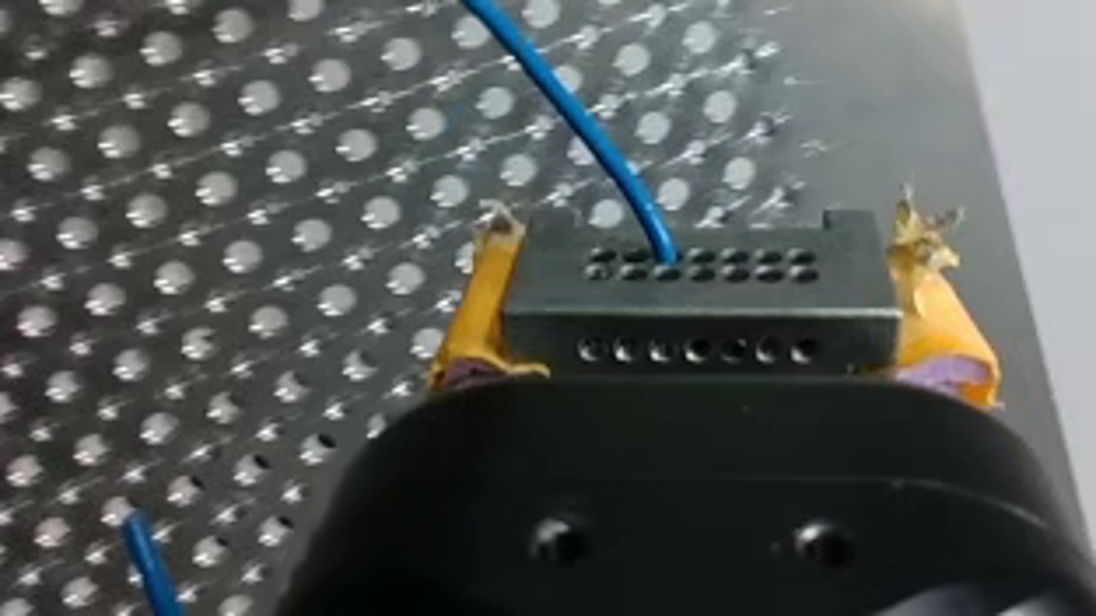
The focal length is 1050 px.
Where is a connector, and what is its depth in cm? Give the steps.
Pixel: (695, 320)
Edges: (505, 296), (894, 291)
Span in the image = sqrt((894 - 505)**2 + (296 - 291)**2) = 389 px
Physical span ~ 4.4 cm
Distance from the camera = focal length * physical span / span in the image = 1050 * 4.4 / 389 = 11.9 cm
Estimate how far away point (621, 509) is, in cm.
7.6
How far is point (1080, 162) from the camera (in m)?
0.315
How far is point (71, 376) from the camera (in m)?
0.296
